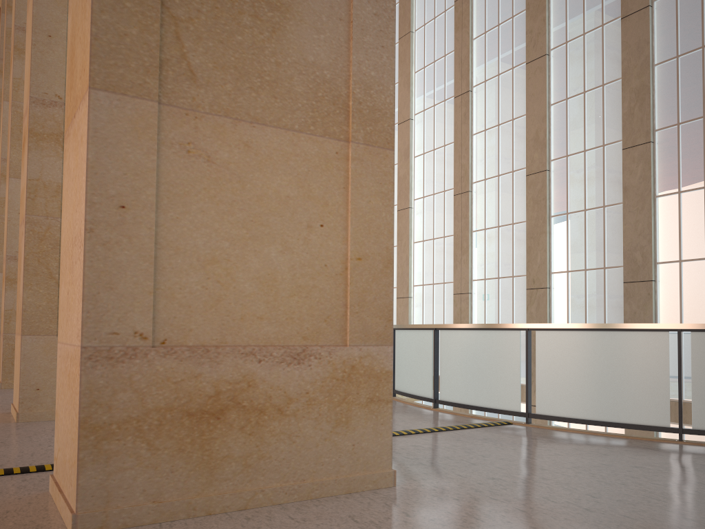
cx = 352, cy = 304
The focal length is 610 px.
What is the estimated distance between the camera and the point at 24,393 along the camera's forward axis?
34.0 feet

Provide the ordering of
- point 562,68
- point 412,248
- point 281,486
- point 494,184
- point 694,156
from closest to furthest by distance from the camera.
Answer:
point 281,486 < point 694,156 < point 562,68 < point 494,184 < point 412,248

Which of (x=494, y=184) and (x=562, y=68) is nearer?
(x=562, y=68)

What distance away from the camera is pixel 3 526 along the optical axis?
4898 millimetres

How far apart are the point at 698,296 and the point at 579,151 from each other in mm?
5349

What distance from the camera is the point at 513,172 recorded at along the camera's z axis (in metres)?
19.4

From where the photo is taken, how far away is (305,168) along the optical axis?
593cm

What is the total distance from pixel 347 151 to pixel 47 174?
6955 mm

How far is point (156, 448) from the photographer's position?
5064mm

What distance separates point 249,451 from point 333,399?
97 cm

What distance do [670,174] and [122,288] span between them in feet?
46.9

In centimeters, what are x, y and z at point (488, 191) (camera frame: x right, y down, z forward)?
(453, -375, 2031)

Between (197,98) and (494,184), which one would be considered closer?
(197,98)

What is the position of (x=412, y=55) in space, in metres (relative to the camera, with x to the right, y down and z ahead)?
(2.38, -9.83, 24.06)

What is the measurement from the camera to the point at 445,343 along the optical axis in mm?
12434

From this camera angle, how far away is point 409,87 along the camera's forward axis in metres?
23.9

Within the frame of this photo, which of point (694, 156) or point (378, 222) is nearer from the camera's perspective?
point (378, 222)

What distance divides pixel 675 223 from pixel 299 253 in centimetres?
1239

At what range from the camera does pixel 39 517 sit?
16.9ft

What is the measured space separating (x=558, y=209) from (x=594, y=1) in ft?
19.0

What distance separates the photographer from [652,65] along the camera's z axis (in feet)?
50.7

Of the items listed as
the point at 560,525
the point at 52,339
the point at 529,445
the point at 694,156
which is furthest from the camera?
the point at 694,156

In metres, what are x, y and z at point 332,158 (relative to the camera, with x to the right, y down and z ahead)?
(-0.20, -1.47, 6.10)
